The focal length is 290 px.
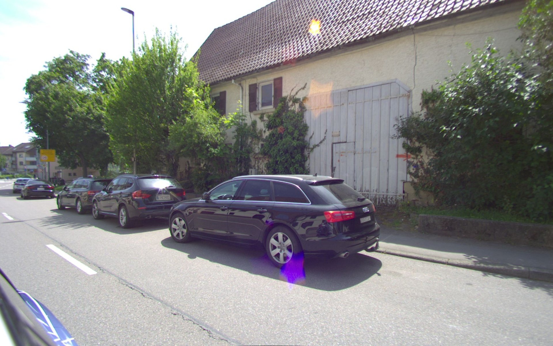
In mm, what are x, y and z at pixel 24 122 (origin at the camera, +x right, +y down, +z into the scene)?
(-31389, -6040, 36379)

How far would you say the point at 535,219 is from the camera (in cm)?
554

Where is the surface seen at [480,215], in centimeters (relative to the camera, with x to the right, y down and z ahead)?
(448, 91, 620)

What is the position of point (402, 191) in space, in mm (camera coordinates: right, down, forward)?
(3863, 561, 8509)

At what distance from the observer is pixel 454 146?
21.1ft

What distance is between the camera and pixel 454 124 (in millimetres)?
6941

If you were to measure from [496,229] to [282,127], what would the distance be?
746cm

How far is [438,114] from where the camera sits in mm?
7555

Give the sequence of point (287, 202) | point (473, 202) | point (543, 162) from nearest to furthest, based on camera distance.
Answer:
point (287, 202) < point (543, 162) < point (473, 202)

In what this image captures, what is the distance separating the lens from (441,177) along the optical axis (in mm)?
6734

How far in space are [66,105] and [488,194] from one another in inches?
1430

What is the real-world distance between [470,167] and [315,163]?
16.4 ft

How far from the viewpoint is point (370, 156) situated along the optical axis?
29.7 ft

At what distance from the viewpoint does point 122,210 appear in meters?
8.26

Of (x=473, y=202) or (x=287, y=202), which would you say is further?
(x=473, y=202)

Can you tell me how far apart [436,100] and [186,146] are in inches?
332

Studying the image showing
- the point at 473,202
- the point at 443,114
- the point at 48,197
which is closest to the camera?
the point at 473,202

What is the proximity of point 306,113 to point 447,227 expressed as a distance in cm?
620

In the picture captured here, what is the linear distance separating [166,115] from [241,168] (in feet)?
18.9

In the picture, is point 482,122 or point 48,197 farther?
point 48,197

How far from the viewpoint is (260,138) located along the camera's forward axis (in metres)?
12.2

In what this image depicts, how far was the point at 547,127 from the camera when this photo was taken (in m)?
6.19
